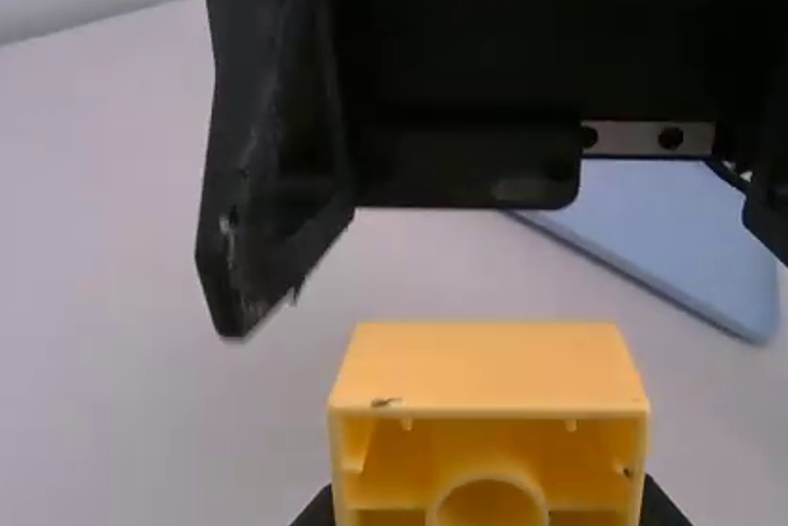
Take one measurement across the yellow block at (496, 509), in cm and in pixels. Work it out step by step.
Real size ~ 3.2 cm
Edges: (334, 509), (641, 509)
Size in the image = 641 - 334 = 307 px
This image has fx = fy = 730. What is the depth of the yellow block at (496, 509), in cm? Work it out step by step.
Depth = focal length * real size / size in the image = 730 * 3.2 / 307 = 7.6 cm
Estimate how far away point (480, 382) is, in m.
0.079
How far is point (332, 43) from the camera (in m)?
0.139
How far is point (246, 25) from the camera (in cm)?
10.7
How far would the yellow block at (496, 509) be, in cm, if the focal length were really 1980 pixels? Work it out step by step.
Depth = focal length * real size / size in the image = 1980 * 3.2 / 307 = 20.6 cm
